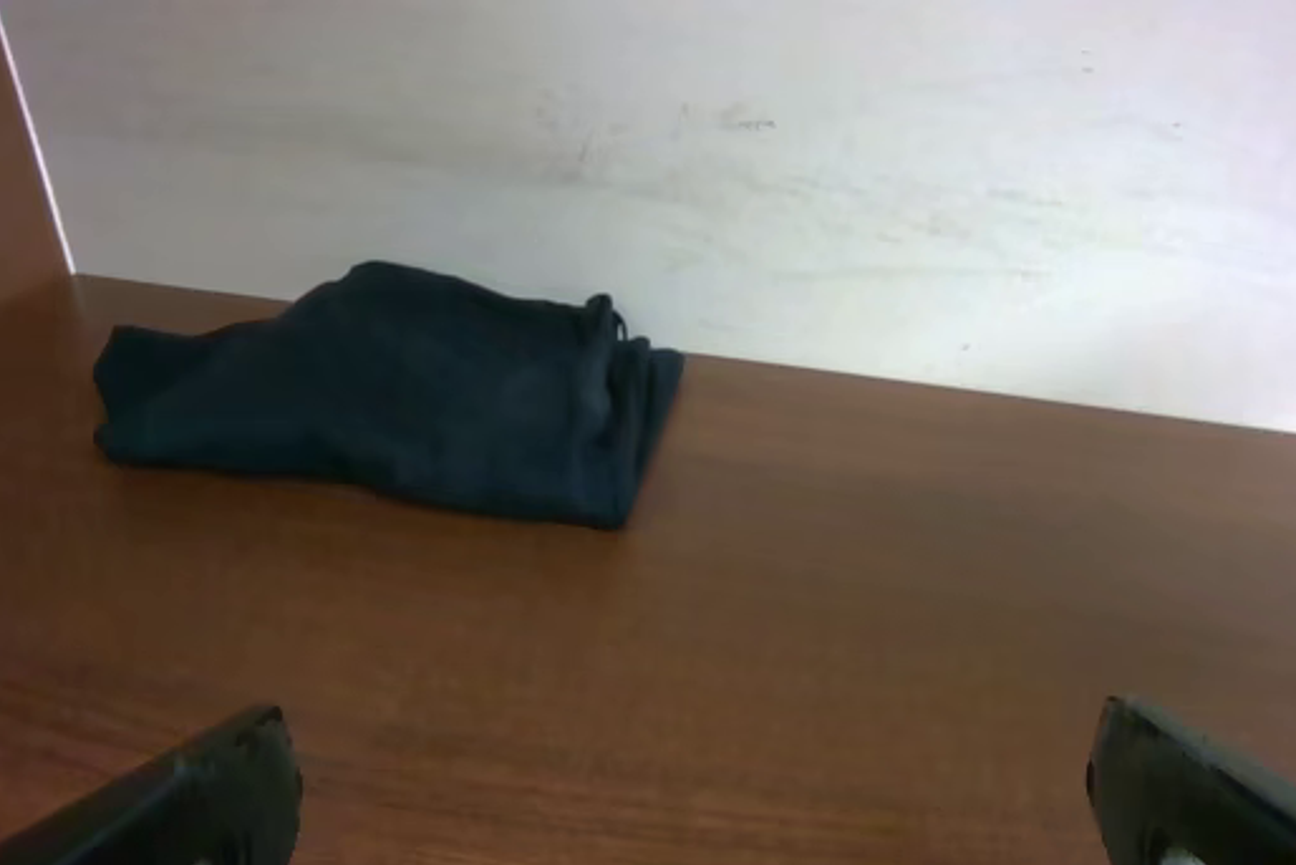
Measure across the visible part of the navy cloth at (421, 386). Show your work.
True size ≈ 34.4 cm
Opposite edges: (108, 343), (663, 420)
Size in the image = √((663 − 108)² + (420 − 343)²) = 560 px
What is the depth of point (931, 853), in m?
0.281
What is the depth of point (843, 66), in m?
0.529
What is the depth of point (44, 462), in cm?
42.6
